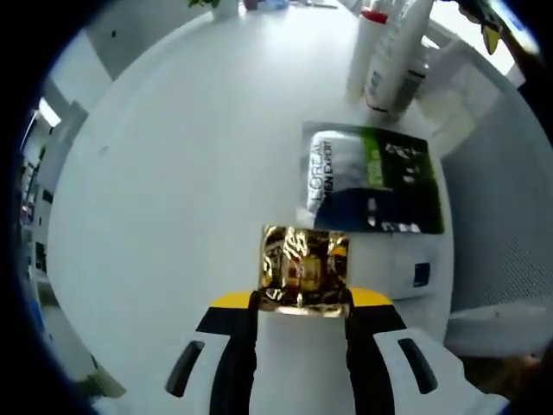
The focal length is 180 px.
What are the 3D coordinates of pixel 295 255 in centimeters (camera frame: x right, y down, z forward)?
(0.1, 3.1, 12.9)

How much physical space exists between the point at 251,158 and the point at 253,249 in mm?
89

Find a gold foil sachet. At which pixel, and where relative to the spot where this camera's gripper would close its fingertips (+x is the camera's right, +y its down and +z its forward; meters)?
(304,268), offset (0.011, -0.011, 0.003)

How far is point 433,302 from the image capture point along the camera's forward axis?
5.02 inches

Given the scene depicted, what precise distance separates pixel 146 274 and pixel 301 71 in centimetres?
33.9

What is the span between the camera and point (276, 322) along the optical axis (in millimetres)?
132

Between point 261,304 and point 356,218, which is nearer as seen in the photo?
point 261,304

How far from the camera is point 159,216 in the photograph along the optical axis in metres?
0.161

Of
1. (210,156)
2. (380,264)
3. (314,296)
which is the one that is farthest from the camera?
(210,156)

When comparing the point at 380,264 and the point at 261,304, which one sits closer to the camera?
the point at 261,304

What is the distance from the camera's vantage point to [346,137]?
0.176 meters

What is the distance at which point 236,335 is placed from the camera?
0.062 metres

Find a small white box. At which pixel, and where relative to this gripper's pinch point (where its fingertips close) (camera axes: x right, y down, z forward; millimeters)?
(413, 277), offset (114, 10, 12)

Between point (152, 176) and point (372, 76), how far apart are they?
269mm

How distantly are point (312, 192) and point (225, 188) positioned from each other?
0.267ft

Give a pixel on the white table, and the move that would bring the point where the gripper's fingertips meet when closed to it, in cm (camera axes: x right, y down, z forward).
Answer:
(173, 173), offset (-13.5, -9.6, 5.0)

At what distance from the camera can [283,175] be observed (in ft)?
0.551

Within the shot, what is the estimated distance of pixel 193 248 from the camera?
151mm

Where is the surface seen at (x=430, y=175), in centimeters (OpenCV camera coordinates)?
(15.7, -4.2, 16.3)

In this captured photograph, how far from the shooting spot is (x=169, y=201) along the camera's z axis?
0.165 metres
